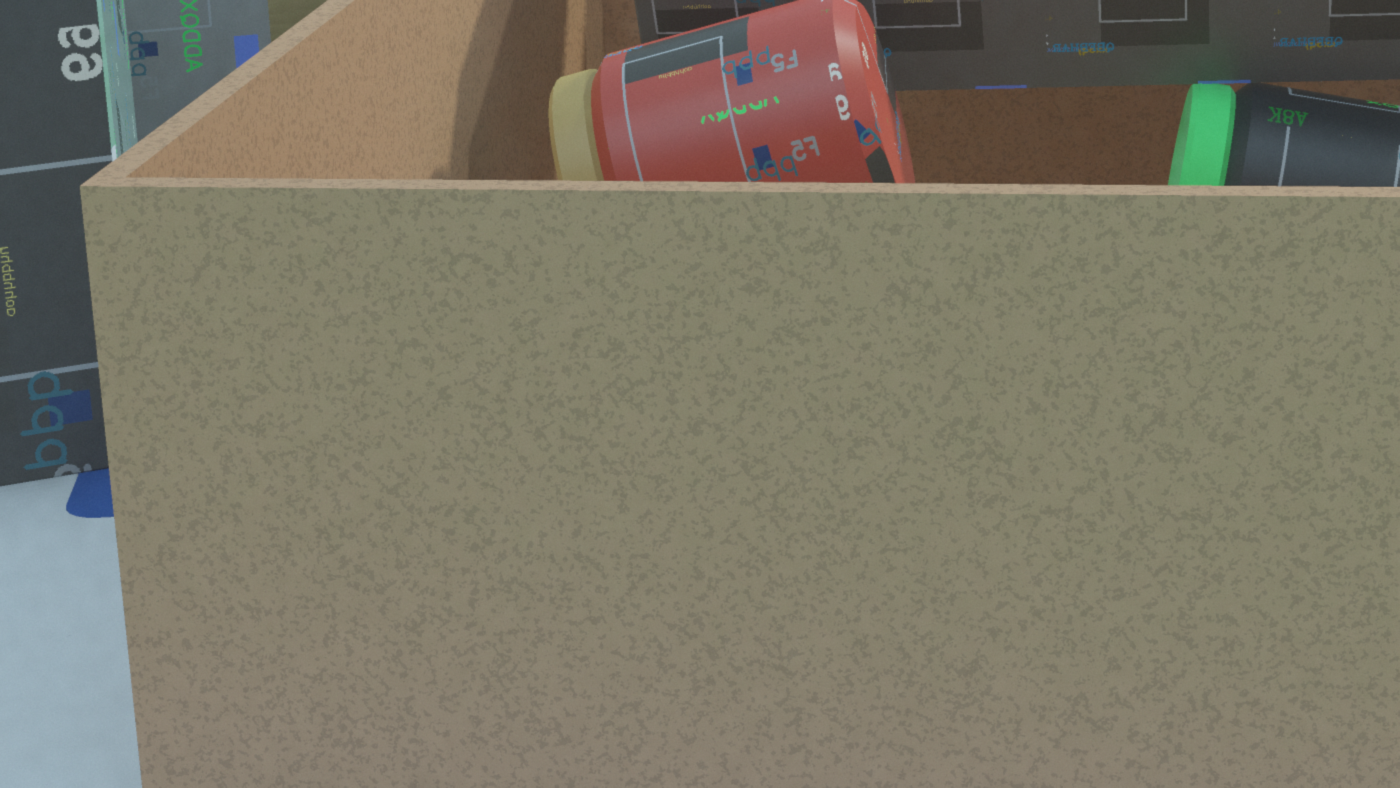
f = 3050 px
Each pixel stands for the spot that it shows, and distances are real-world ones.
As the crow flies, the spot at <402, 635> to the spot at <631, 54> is 319 mm.
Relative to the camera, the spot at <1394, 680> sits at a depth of 704 mm.
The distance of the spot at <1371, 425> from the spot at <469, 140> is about 451 mm.
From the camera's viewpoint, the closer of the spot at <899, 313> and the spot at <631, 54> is the spot at <899, 313>.
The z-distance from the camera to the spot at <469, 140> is 1061 mm.
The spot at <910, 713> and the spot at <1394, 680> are 113 mm apart.
